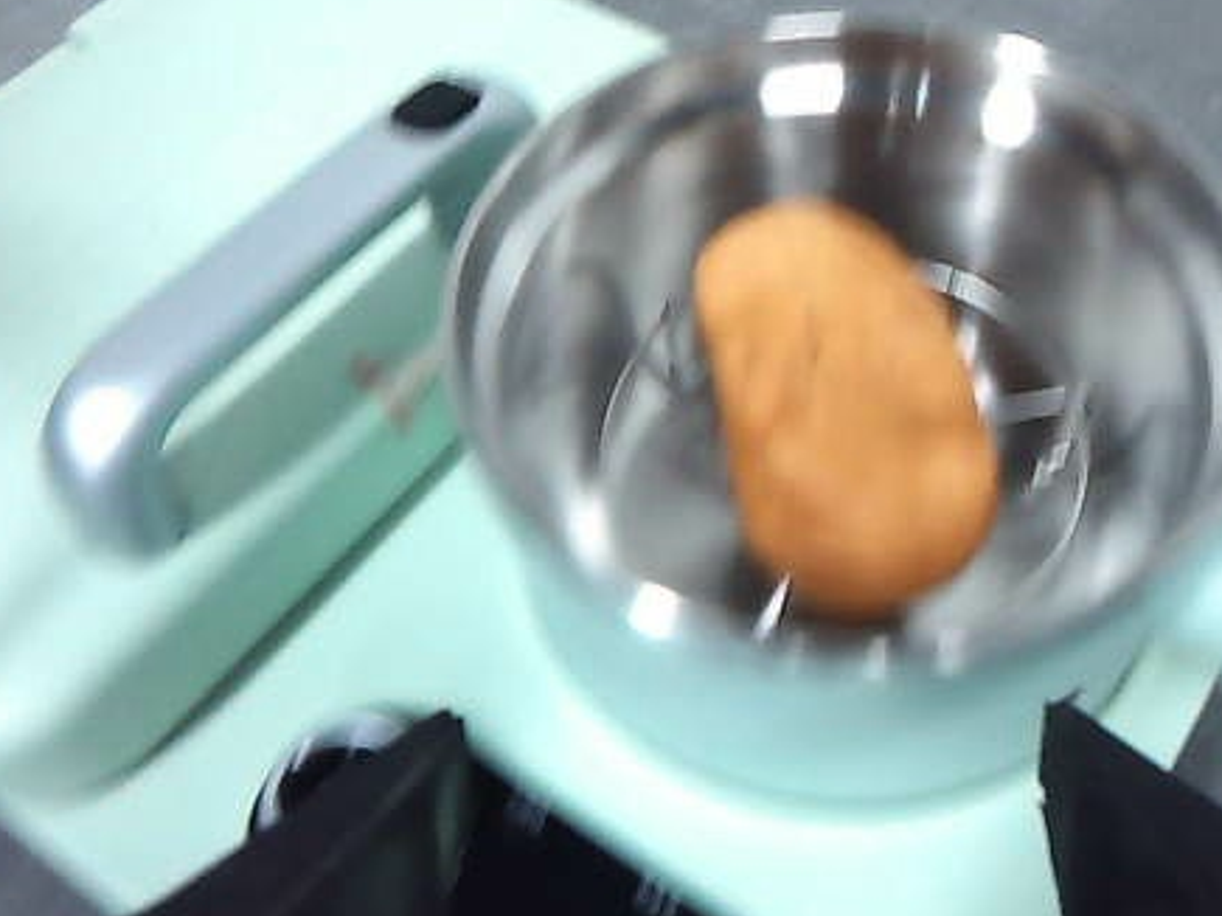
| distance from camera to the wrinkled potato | 0.23 m. |
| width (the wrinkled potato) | 0.05 m. |
